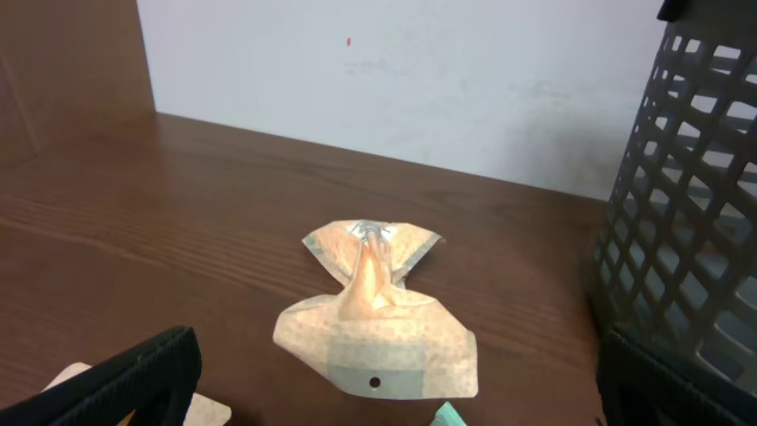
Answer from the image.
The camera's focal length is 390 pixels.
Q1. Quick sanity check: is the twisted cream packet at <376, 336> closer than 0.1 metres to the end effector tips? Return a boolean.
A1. false

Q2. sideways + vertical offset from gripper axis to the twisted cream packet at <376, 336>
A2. left by 0.002 metres / down by 0.118 metres

